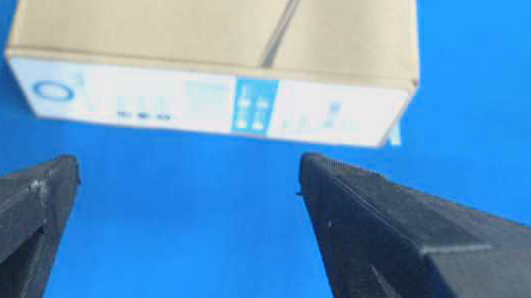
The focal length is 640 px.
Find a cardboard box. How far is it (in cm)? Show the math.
Pixel: (224, 3)
Opposite edges: (13, 24), (417, 24)
Size in pixels = 417 - 13 = 404 px
Physical size: about 20.2 cm
Depth = focal length * physical size / size in pixels = 640 * 20.2 / 404 = 32.0 cm
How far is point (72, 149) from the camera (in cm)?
37.0
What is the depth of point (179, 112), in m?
0.355
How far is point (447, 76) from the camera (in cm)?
39.2
